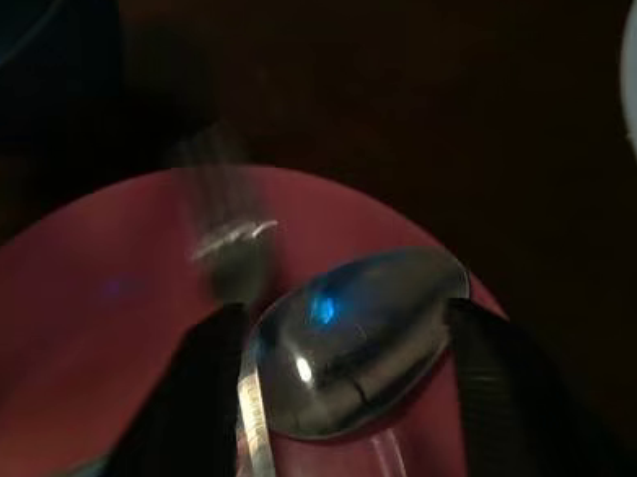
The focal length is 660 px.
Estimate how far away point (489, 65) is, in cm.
22.1
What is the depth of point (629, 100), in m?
0.14
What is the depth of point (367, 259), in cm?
17.3
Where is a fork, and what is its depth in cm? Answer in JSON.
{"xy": [263, 466], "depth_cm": 16.0}
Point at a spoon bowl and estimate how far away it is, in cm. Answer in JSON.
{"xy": [359, 337], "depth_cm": 16.2}
